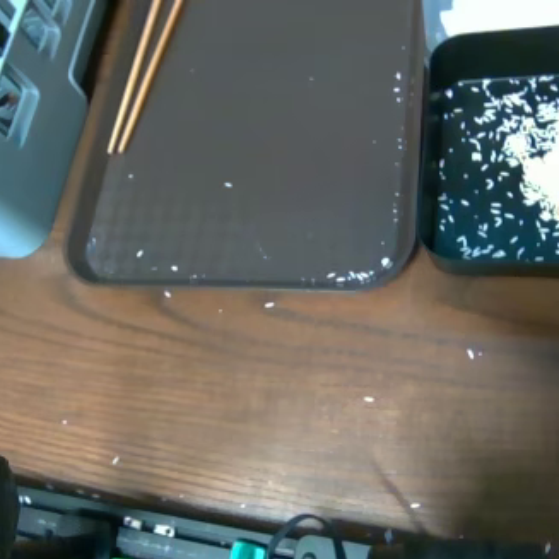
[INFO] the black tray near column 539, row 65 separation from fingertips: 43.2 cm
